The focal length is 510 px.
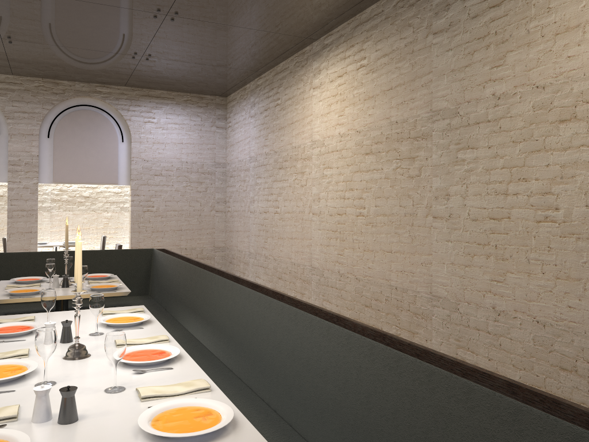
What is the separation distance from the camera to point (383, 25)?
18.7ft

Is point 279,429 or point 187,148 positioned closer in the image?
point 279,429

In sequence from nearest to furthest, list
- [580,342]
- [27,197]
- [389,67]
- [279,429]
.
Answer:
1. [279,429]
2. [580,342]
3. [389,67]
4. [27,197]

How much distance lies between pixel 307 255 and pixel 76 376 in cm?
524

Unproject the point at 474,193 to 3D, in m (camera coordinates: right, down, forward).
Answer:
(1.57, -0.06, 4.45)

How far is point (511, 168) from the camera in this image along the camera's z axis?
409 cm

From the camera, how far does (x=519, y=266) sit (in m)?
4.01

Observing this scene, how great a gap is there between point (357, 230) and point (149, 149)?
5.61 m

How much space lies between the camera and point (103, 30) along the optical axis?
6818mm

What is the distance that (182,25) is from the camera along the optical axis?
6608 millimetres

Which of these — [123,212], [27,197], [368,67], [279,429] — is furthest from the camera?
[123,212]

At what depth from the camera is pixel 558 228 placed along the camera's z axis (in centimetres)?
370

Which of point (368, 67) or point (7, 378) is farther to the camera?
point (368, 67)

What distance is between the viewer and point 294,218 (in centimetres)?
775

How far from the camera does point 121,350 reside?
2.05 metres

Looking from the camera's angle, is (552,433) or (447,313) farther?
(447,313)

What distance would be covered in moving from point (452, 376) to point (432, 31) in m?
4.14

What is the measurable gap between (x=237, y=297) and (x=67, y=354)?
1129 mm

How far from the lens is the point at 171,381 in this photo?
7.15 feet

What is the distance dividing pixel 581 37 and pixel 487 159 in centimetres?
116

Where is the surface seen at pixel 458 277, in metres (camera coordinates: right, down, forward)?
(1.48, 0.70, 4.60)

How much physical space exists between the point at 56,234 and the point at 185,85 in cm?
426

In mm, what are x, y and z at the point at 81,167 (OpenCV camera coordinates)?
(-4062, -607, 9714)
